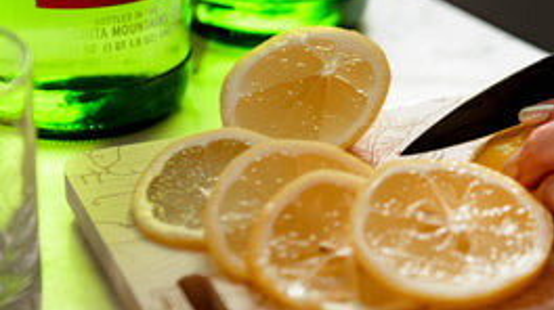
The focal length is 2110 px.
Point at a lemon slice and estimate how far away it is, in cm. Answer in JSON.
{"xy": [450, 231], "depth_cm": 67.3}
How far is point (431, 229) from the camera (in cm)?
67.3
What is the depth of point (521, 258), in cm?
66.5
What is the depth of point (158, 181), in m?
0.708
